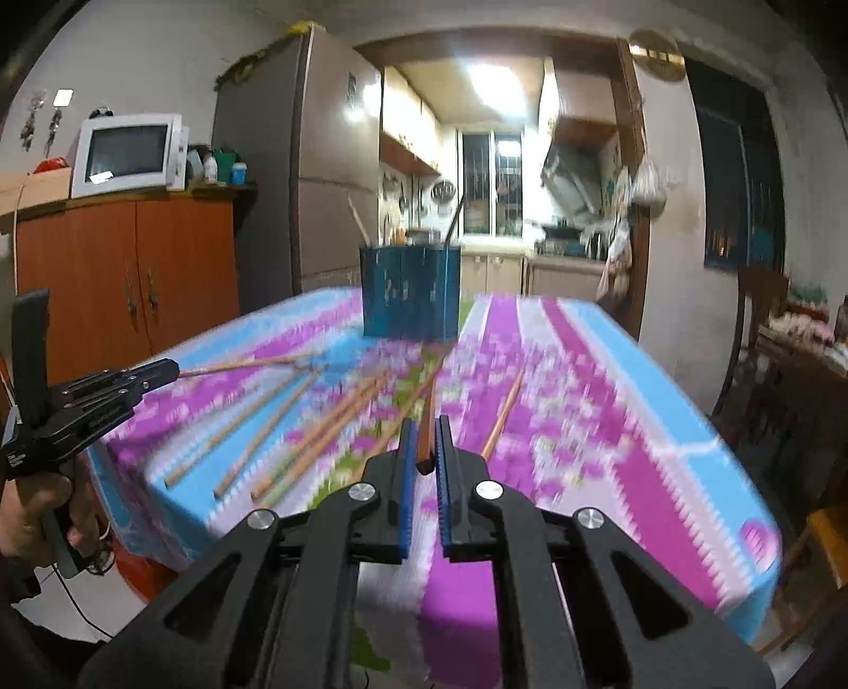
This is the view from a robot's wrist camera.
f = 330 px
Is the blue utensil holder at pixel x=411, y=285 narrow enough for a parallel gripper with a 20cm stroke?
yep
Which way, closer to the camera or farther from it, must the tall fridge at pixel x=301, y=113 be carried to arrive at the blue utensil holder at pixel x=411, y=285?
closer
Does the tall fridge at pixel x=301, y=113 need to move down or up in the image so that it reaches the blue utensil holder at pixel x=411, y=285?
down
